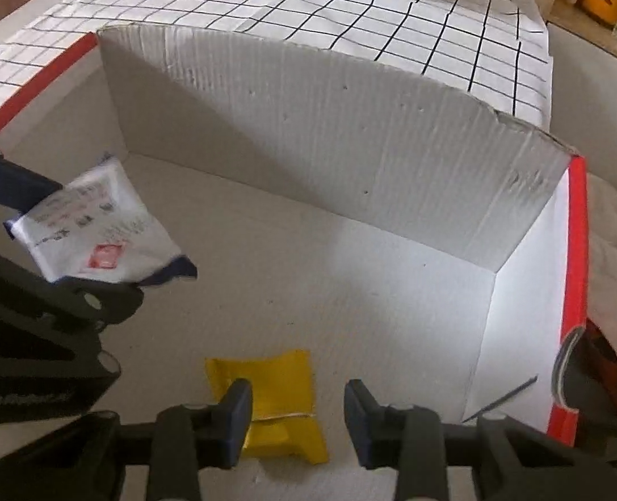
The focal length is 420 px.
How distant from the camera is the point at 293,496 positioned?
0.580ft

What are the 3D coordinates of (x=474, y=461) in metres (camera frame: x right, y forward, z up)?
(0.037, 0.081, -0.046)

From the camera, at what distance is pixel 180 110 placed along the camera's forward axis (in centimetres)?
24.7

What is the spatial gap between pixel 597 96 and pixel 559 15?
0.15m

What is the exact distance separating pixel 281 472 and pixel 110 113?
24.8 cm

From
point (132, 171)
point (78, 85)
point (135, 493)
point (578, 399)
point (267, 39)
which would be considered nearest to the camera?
point (135, 493)

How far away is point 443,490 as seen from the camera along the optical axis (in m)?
0.06

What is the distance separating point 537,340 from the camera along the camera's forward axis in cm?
14.3

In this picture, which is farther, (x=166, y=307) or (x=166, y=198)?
(x=166, y=198)

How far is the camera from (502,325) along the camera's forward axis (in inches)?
7.90

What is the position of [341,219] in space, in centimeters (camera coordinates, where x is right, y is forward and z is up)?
(2.1, 26.6, 1.9)

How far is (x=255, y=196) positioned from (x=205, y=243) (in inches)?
1.85

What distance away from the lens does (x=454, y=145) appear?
0.20 metres

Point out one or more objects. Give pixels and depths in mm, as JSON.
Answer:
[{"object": "yellow snack packet", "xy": [277, 403], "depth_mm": 182}]

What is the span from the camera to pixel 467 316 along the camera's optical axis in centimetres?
23.3

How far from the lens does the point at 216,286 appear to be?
0.779 feet

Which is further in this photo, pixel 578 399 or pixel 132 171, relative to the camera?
pixel 578 399

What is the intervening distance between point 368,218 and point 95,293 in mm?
173
